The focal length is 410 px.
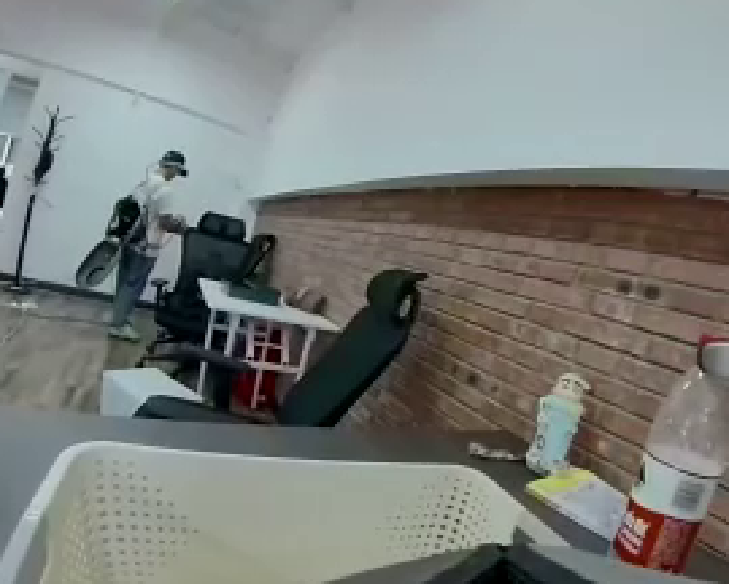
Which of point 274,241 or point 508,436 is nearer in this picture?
point 508,436

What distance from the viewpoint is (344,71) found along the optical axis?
2724 millimetres

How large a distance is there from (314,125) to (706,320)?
2815mm

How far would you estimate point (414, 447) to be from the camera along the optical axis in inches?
30.14

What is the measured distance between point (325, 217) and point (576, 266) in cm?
190.0

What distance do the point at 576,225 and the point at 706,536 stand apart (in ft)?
2.57

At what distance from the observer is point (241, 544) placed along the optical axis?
31.8 cm

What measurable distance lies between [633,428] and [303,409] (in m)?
0.92

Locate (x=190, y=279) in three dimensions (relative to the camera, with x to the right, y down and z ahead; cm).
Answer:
(-125.0, -10.1, 302.3)

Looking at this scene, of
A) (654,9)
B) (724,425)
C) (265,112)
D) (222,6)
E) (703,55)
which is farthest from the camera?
(265,112)

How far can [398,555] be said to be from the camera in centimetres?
35.9

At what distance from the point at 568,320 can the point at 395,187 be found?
3.420ft

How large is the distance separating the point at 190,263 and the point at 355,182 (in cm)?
166.9

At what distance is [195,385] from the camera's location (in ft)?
9.04

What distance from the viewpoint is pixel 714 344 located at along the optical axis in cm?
21.0

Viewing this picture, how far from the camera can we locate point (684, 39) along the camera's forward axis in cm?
63.6

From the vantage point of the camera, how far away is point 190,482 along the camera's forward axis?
1.006ft

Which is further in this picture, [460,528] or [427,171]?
[427,171]

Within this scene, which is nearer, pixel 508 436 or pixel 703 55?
pixel 703 55

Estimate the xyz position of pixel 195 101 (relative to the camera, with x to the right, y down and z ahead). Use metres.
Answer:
(-1.881, -2.040, 4.425)

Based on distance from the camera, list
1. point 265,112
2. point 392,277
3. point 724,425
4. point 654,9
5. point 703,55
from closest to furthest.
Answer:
point 724,425
point 703,55
point 654,9
point 392,277
point 265,112

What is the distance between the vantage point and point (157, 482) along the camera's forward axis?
0.30 metres

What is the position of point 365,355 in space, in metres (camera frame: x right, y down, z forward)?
(0.000, 0.177, 1.161)
